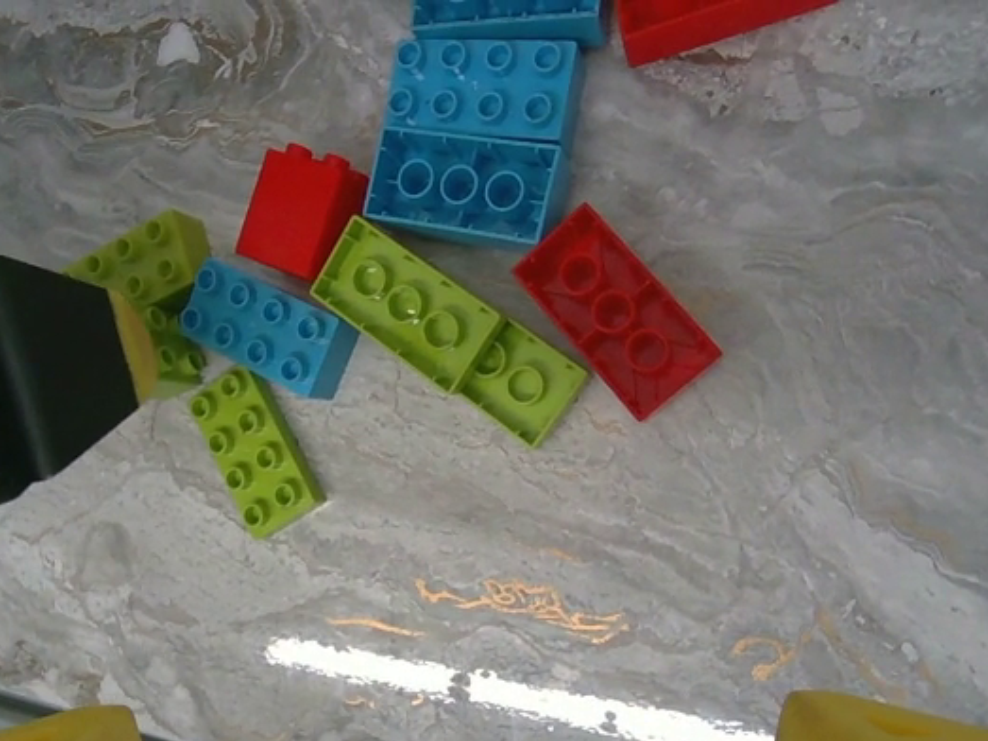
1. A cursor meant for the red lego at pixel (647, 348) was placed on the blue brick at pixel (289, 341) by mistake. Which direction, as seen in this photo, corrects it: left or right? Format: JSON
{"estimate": "right"}
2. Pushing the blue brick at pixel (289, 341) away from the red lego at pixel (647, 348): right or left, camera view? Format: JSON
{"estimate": "left"}
